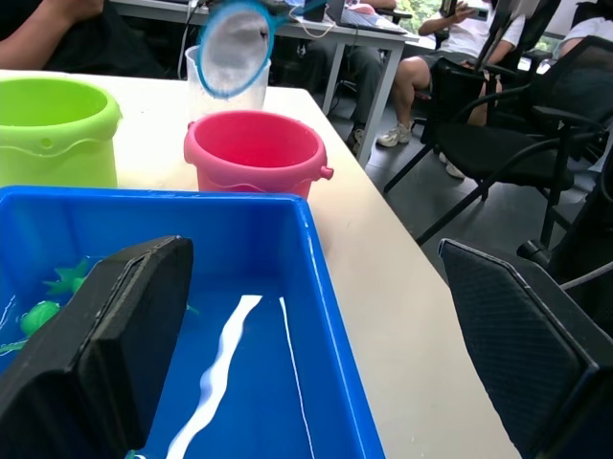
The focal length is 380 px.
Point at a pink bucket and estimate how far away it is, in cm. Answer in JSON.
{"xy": [247, 150], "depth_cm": 34.3}
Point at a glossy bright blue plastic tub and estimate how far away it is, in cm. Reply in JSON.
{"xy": [256, 244], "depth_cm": 25.3}
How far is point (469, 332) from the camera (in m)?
0.084
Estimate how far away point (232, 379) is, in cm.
21.2
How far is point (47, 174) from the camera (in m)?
0.266
